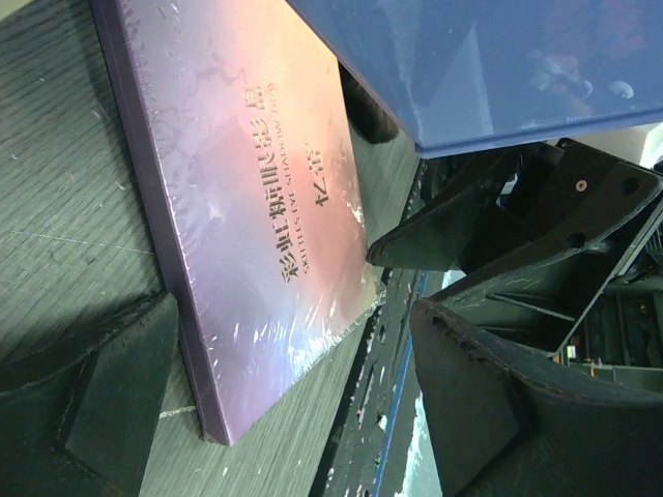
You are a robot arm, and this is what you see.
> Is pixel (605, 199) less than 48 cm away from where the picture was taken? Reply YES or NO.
YES
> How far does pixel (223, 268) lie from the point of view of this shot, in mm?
Roughly 158 mm
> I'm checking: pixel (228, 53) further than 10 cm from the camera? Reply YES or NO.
YES
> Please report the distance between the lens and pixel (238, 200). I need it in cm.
Roughly 16.8 cm
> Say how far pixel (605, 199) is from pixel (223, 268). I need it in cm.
Roughly 17.7 cm
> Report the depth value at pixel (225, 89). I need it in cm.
Roughly 16.4 cm
